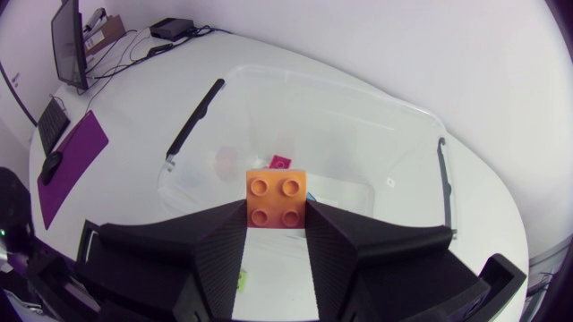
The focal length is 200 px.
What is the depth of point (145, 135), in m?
0.399
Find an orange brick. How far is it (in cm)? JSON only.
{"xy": [275, 186], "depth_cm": 10.3}
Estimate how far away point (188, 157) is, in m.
0.179
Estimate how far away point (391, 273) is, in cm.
3.6
